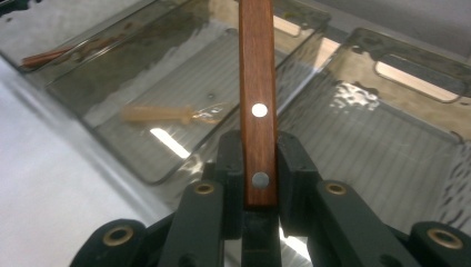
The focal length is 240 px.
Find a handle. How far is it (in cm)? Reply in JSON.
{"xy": [134, 114], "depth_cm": 27.5}
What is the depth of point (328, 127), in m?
0.274
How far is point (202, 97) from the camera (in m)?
0.304
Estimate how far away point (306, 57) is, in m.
0.271
